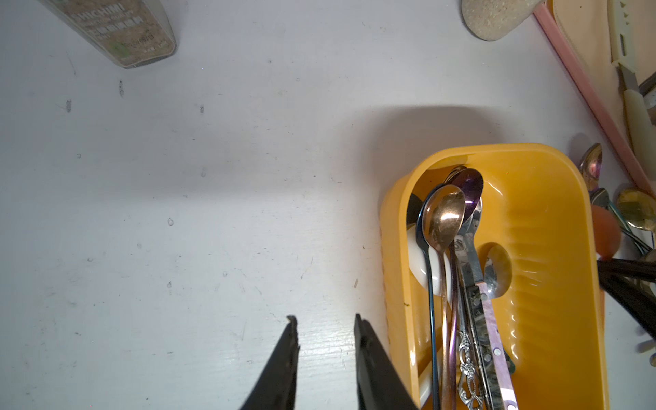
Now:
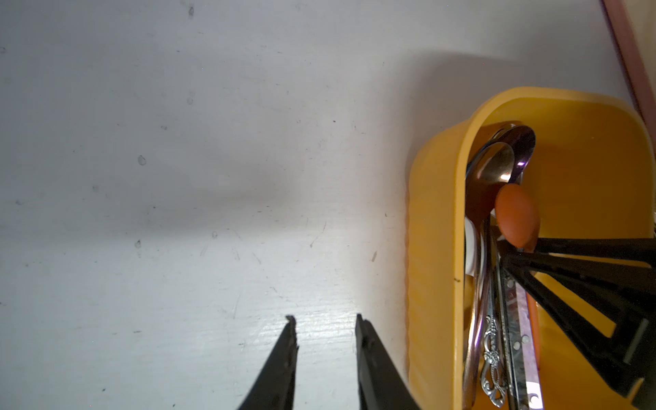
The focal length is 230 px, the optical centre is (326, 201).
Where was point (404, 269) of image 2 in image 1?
[383, 292]
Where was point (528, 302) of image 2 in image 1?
[496, 317]
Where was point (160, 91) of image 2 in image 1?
[182, 170]
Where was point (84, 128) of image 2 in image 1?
[131, 202]
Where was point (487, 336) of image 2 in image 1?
[461, 350]
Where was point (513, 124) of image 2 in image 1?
[459, 168]
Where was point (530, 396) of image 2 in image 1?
[506, 404]
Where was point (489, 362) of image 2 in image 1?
[465, 373]
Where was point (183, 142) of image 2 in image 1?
[200, 205]
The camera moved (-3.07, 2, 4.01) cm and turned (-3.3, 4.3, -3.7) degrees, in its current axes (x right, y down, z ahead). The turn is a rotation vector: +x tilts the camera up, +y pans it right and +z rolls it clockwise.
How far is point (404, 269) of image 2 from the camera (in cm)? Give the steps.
In image 1: (383, 292)
Lens distortion: small
With the camera's turn undone = (383, 292) rotated by (3.3, -4.3, 3.7) degrees = (359, 279)
Disparity in x = 359 − 404 = -45 px
Pixels from centre = 359 − 326 = 33 px
Depth = (focal length × move right − pixels from centre × move ahead) / disparity = (230 × (-3.07) − 33 × 4.01) / (-45) = (-706.1 − 132.33) / (-45) = -838.43 / (-45) = 18.6 cm
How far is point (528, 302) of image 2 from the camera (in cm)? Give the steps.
In image 1: (496, 317)
Lens distortion: small
With the camera's turn undone = (496, 317) rotated by (3.3, -4.3, 3.7) degrees = (460, 305)
Disparity in x = 460 − 528 = -68 px
Pixels from centre = 460 − 326 = 134 px
Depth = (focal length × move right − pixels from centre × move ahead) / disparity = (230 × (-3.07) − 134 × 4.01) / (-68) = (-706.1 − 537.34) / (-68) = -1243.44 / (-68) = 18.3 cm
